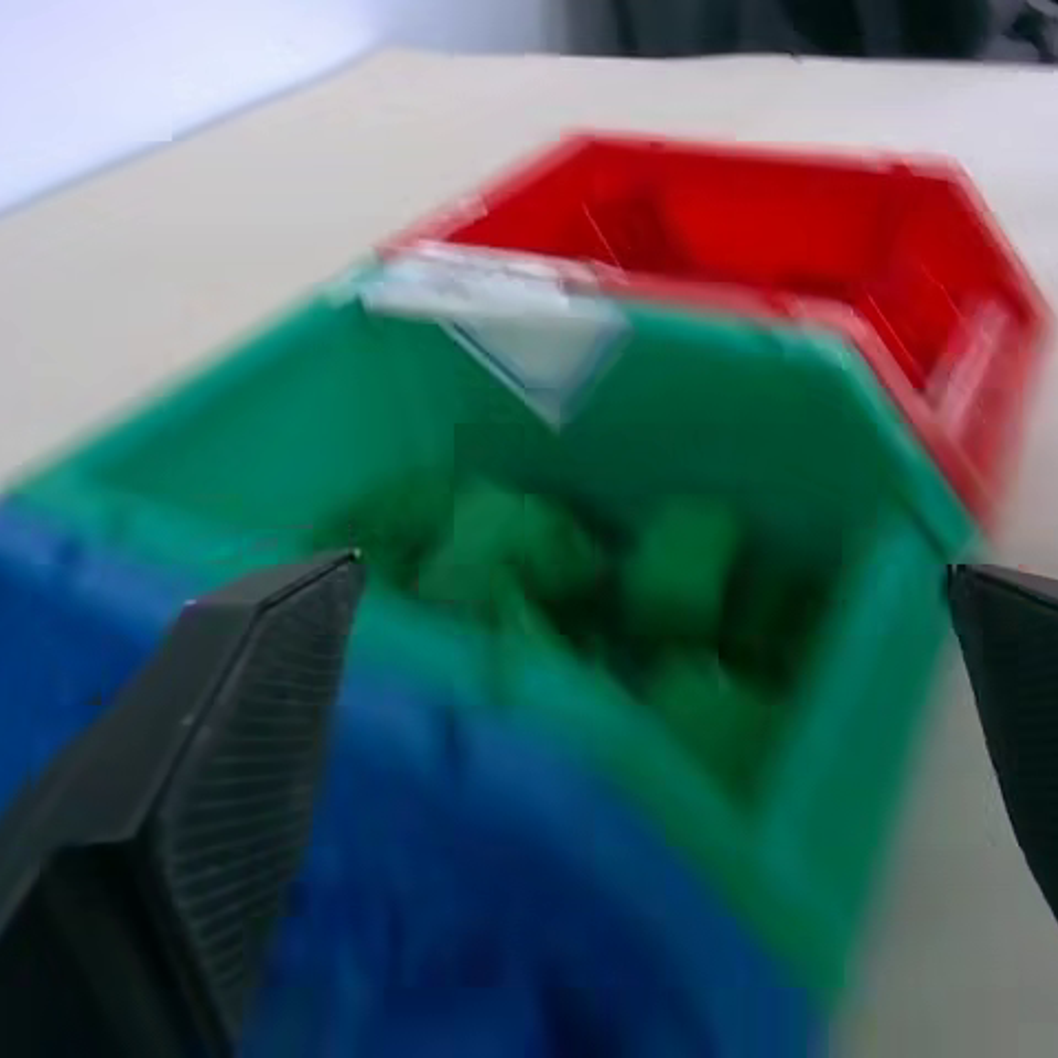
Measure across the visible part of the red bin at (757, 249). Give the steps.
True size: about 18.3 cm
Edge pixels: (543, 153), (1035, 374)
Size in pixels = sqrt((1035 - 543)^2 + (374 - 153)^2) = 539 px
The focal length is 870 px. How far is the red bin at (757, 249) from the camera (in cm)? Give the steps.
Depth = focal length * true size / size in pixels = 870 * 18.3 / 539 = 29.5 cm
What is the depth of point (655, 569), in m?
0.211
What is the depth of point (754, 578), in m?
0.217
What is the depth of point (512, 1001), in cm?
13.6
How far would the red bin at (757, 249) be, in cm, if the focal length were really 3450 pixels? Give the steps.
Depth = focal length * true size / size in pixels = 3450 * 18.3 / 539 = 117.1 cm
